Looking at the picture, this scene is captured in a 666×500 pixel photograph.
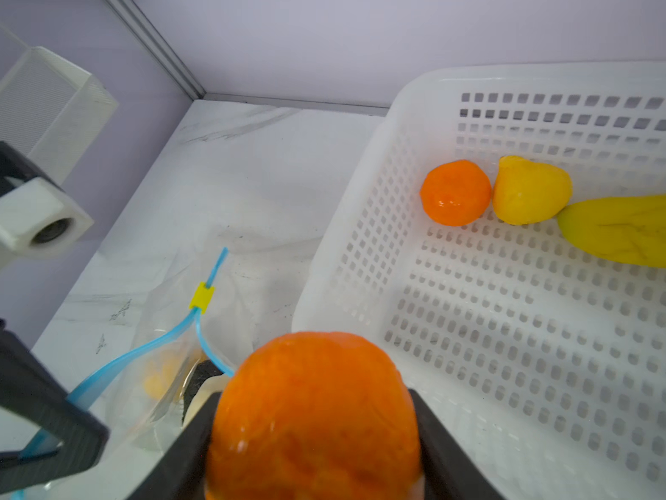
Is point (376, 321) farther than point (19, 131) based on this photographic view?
No

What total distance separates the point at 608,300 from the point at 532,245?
0.063 m

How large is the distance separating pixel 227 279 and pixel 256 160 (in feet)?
0.635

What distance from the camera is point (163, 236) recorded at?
0.474 meters

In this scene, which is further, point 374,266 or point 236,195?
point 236,195

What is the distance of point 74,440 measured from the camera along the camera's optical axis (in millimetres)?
122

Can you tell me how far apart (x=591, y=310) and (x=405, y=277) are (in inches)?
5.65

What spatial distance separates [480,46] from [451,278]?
22.3 centimetres

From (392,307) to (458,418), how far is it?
10.0 centimetres

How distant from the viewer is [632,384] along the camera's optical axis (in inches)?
8.77

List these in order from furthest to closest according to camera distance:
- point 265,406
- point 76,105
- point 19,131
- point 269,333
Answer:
point 19,131, point 76,105, point 269,333, point 265,406

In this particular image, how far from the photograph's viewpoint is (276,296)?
1.157 feet

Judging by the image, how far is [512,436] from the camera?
235 millimetres

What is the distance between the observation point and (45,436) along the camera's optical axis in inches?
4.79

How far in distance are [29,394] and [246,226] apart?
0.315 m

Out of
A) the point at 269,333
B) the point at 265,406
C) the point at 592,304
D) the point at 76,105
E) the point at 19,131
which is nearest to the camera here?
the point at 265,406

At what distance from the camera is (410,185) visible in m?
0.292

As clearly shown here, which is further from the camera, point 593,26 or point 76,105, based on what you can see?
point 76,105

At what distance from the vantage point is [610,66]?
0.205 metres

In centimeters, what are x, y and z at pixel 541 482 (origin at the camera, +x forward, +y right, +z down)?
(22.2, 14.9, 15.6)

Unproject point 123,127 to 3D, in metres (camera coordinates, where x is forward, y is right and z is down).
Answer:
(0.537, -0.424, -0.231)

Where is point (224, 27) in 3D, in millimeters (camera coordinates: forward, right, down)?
(436, -176, -334)

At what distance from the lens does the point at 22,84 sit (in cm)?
39.8
